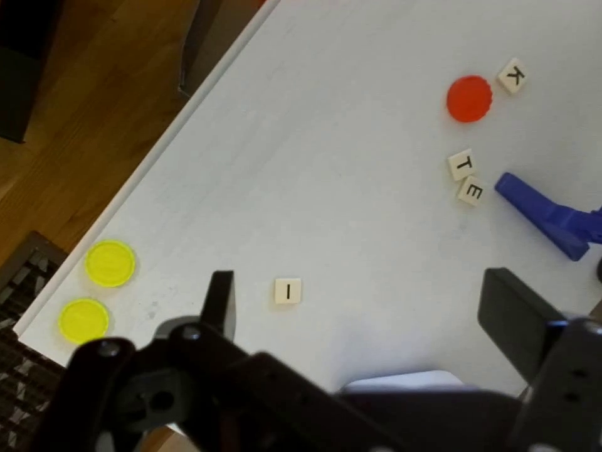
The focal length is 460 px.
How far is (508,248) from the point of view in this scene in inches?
14.57

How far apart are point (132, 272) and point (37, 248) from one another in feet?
2.490

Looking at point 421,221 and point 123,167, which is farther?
point 123,167

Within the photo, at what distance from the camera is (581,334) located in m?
0.116

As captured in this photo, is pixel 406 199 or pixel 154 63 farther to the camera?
pixel 154 63

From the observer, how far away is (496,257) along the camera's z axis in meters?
0.369

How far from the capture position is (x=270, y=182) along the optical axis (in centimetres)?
31.5

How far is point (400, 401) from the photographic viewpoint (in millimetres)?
95

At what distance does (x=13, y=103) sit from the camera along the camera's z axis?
723 mm

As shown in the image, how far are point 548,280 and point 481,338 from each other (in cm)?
7.2

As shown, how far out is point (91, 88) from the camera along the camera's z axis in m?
0.863

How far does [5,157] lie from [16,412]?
577 millimetres

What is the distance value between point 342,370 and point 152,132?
0.710 metres

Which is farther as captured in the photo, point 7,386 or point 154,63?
point 7,386

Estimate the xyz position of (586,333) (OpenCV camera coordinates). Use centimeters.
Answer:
(6.9, 2.6, 11.7)

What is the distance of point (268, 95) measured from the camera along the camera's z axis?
303 mm

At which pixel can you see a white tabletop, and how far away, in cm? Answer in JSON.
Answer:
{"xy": [308, 157], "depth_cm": 31.8}

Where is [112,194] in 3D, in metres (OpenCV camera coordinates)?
(-0.388, -0.064, 0.926)
